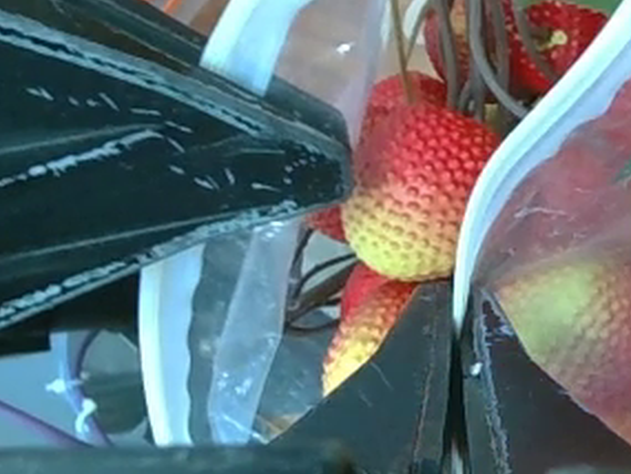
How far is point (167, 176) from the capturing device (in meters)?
0.16

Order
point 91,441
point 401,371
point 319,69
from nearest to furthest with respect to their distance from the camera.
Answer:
point 401,371 < point 319,69 < point 91,441

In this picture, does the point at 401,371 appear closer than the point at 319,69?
Yes

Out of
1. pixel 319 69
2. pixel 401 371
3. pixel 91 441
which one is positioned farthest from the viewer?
pixel 91 441

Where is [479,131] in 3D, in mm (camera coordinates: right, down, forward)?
(31, -20, 160)

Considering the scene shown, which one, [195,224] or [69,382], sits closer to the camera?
[195,224]

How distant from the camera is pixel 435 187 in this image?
0.16 meters

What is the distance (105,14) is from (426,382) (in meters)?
0.09

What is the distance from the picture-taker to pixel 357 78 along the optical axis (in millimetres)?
166

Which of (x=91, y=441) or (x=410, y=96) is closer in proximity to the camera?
(x=410, y=96)

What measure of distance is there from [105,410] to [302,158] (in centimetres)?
43.2

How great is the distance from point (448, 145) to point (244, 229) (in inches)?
1.61

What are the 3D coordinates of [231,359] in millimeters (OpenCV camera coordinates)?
(-16, 25, 184)

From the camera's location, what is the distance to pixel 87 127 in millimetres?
150

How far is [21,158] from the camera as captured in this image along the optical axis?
0.15 metres

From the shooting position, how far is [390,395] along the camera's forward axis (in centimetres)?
9.6

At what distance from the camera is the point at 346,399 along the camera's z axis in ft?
0.31

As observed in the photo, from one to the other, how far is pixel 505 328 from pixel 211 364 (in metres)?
0.08

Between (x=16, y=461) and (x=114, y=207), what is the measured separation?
0.13m

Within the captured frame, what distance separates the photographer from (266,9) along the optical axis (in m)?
0.15

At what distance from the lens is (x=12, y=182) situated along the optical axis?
0.15m

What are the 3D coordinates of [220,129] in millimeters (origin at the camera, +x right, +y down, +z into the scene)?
(-16, -19, 154)

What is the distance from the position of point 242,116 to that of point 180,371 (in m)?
0.06
